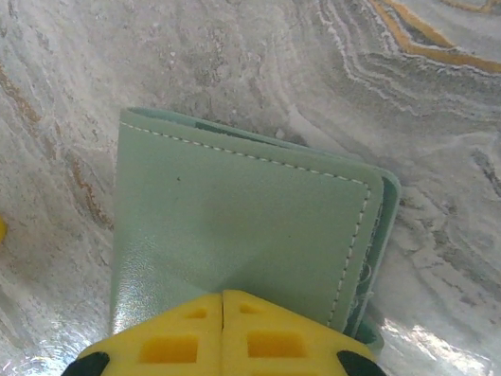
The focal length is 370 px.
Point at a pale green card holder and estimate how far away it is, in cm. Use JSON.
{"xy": [223, 207], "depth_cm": 9.4}
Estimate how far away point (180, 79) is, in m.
0.112
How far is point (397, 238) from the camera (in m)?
0.092
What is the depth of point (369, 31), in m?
0.086
